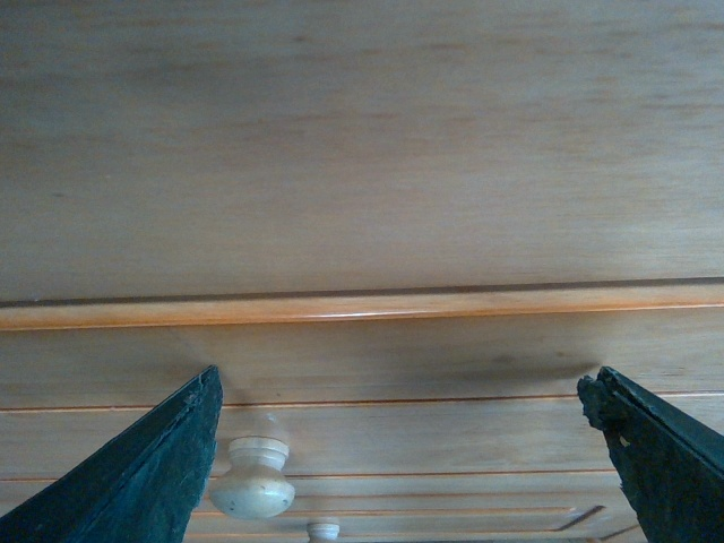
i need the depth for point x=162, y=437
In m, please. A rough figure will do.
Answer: approx. 0.08 metres
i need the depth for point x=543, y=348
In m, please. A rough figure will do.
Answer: approx. 0.09 metres
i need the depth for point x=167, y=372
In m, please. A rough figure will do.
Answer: approx. 0.10 metres
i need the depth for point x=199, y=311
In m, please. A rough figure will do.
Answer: approx. 0.09 metres
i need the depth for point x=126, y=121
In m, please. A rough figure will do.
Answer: approx. 0.06 metres
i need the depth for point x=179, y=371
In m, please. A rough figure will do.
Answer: approx. 0.10 metres
